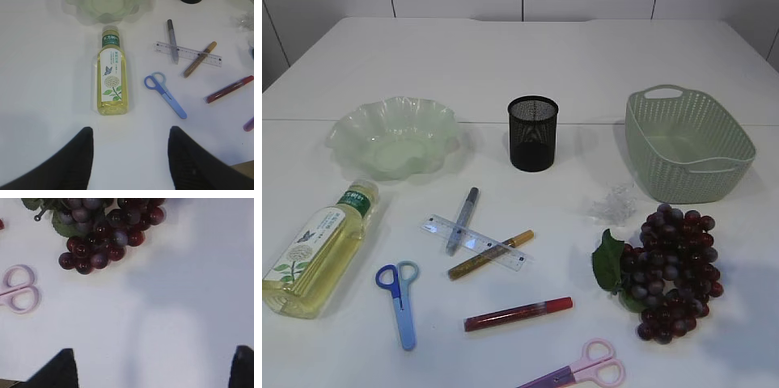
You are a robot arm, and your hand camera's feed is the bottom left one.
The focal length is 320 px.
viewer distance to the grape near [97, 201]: 31 cm
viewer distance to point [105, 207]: 36 cm
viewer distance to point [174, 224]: 34 cm
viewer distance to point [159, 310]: 34 cm
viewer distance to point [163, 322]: 33 cm
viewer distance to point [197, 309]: 33 cm
